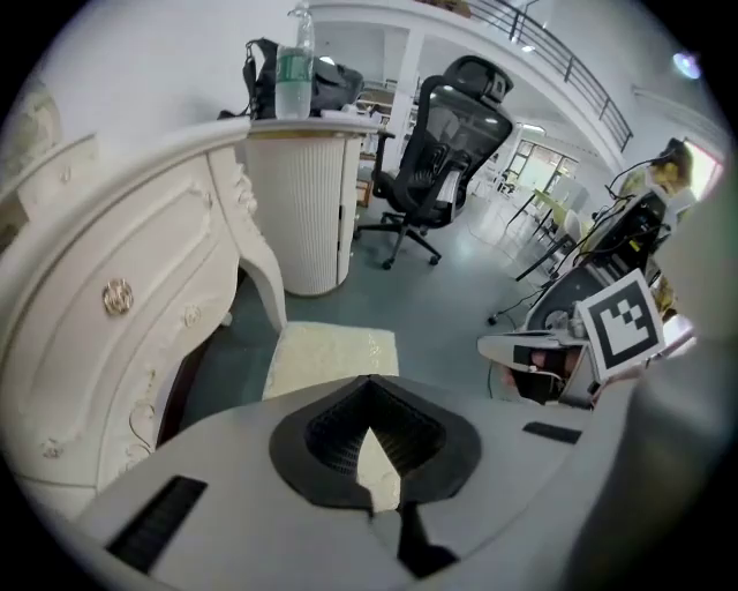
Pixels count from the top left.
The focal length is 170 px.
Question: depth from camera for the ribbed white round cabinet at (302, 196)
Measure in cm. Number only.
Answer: 48.3

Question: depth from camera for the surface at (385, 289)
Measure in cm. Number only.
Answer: 101.4

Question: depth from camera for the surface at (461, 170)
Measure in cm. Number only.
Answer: 67.0

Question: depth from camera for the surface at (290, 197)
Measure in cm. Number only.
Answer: 47.6

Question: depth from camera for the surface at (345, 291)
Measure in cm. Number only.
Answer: 95.3

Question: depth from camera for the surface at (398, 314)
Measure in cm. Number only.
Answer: 91.9

